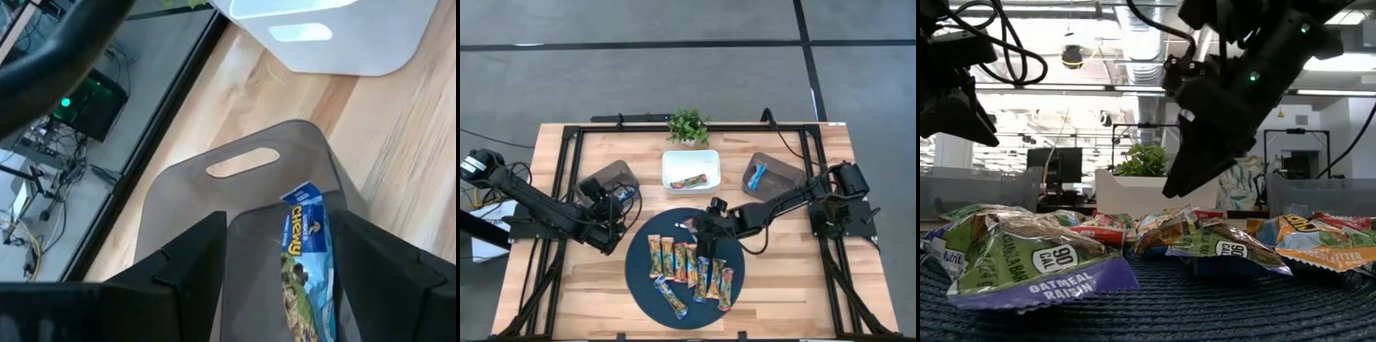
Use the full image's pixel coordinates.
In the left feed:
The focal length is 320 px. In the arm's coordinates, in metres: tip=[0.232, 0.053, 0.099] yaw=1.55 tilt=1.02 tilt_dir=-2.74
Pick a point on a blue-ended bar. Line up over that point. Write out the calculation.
Blue-ended bar: at (304, 260)
Where the gripper would land: (373, 283)
Gap right in the picture ≈ -0.033 m
Gap up in the picture ≈ 0.013 m
Picture right, in the arm's axes = (cos(yaw), sin(yaw)) = (cos(1.55), sin(1.55)) = (0.021, 1.000)
Picture up, in the arm's axes = (-sin(yaw), cos(yaw)) = (-1.000, 0.021)
Move = gap right × picture right + gap up × picture up = -0.033 × (0.021, 1.000) + 0.013 × (-1.000, 0.021) = (-0.014, -0.033) m
Target = tip + move = (0.232, 0.053) + (-0.014, -0.033) = (0.218, 0.020) m
Distance to move = √((-0.014)² + (-0.033)²) = 0.036 m
Lined up already (within 0.02 m)? 0.036 ≥ 0.02, so no
